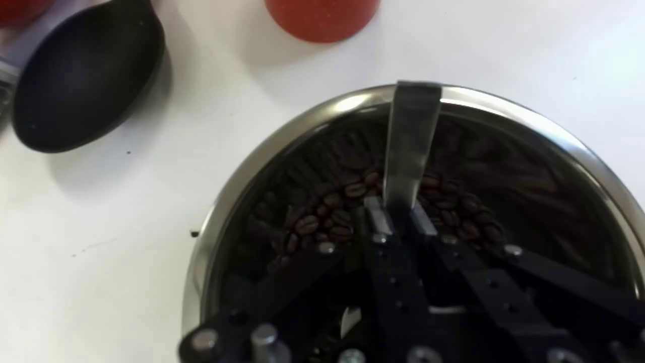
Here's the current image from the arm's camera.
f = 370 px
Operator: Is the spot at pixel x=43, y=20 in excess of 10 centimeters from the lens? (Y/N)
Robot: Y
Operator: Is the spot at pixel x=415, y=232 in excess of 10 centimeters from the lens? (Y/N)
Robot: Y
Operator: Is the spot at pixel x=406, y=57 in excess of 10 centimeters from the lens? (Y/N)
Robot: Y
